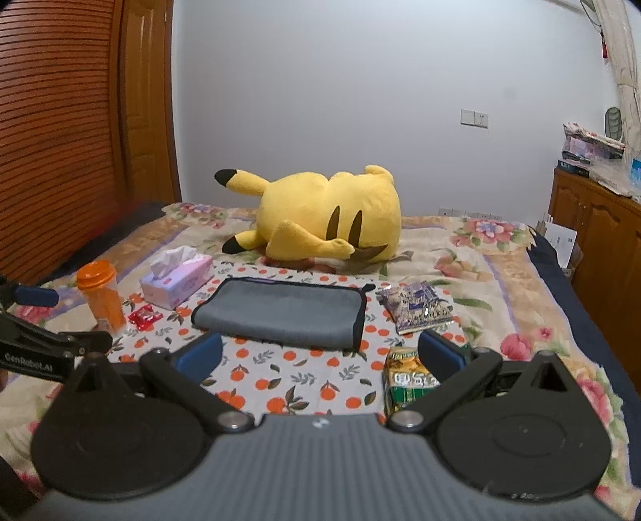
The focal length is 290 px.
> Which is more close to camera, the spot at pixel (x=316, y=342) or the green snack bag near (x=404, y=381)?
The green snack bag near (x=404, y=381)
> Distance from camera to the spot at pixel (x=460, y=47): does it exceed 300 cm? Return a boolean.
False
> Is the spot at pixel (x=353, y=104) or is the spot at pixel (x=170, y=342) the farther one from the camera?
The spot at pixel (x=353, y=104)
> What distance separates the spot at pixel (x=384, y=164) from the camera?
169 cm
